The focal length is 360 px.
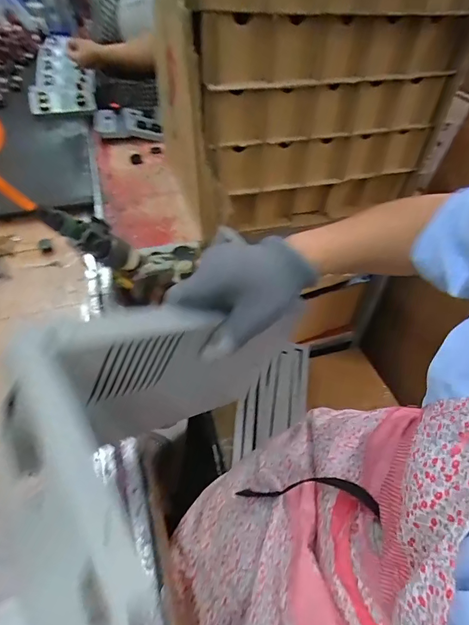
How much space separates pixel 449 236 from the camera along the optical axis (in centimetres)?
29.4

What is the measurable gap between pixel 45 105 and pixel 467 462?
1.056 metres

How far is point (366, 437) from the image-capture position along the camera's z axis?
0.430 metres

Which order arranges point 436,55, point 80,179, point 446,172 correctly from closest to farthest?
point 436,55
point 80,179
point 446,172

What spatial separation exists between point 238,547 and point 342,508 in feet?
0.409

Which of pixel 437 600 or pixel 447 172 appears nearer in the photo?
pixel 437 600

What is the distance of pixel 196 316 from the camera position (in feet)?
0.913

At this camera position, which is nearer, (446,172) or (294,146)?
(294,146)

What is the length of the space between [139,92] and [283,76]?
1.869ft

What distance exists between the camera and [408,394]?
3.627ft

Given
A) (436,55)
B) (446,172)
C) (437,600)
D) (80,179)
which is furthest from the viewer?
(446,172)

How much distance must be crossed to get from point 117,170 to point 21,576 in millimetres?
717

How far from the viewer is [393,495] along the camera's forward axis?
0.327 m

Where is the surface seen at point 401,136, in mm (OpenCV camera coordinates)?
(285, -301, 621)

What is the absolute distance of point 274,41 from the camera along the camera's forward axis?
429 millimetres

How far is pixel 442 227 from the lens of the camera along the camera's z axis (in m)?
0.304

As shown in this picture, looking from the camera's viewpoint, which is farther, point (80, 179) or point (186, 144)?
point (80, 179)

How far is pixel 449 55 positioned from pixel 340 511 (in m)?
0.718

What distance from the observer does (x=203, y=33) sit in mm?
411

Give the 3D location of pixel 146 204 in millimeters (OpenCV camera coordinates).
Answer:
(-173, -211, 709)

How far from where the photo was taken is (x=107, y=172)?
2.569 ft

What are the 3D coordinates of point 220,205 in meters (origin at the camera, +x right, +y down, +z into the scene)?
(-0.022, -0.167, 0.564)

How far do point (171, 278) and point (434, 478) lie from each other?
46.2 centimetres
